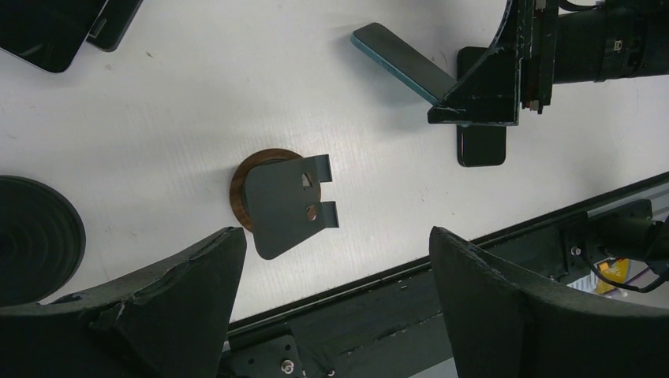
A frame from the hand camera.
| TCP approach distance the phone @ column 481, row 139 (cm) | 25.1 |
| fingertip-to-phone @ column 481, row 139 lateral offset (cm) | right: 18.3 |
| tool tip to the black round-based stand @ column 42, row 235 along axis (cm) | 7.0 |
